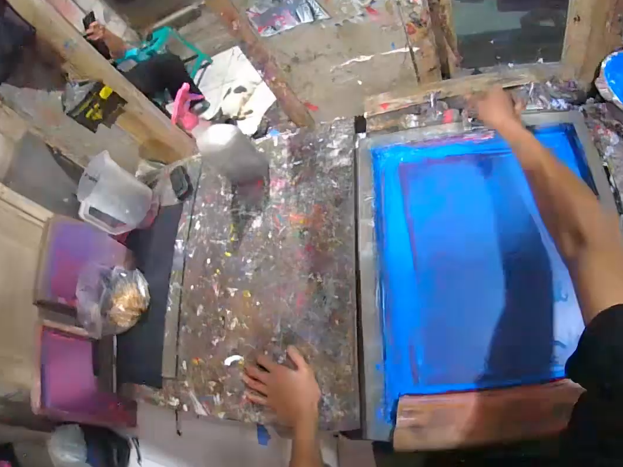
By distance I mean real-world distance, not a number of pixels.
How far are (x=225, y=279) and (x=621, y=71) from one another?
3.055ft

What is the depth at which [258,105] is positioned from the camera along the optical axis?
5.934 ft

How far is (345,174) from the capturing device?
0.702 metres

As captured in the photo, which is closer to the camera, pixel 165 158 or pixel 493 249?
pixel 493 249

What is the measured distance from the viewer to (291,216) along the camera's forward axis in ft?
2.347

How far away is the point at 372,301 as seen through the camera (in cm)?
56.5

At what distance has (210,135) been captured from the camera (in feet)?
2.219

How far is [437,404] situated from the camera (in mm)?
454

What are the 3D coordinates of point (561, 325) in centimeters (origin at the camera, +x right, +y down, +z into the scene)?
(37.4, 14.2, 44.0)

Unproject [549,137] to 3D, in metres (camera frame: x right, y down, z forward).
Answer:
(0.413, -0.177, 0.522)

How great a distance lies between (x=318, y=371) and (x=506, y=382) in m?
0.307

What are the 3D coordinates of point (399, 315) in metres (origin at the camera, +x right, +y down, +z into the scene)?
(0.139, 0.132, 0.558)

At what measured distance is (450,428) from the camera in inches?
15.97

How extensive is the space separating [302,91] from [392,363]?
0.594 meters

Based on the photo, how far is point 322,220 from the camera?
685 millimetres

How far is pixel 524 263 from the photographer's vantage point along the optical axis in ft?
1.623

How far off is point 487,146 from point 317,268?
0.378 metres

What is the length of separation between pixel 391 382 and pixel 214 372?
0.351m

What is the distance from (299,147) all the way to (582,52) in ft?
2.315
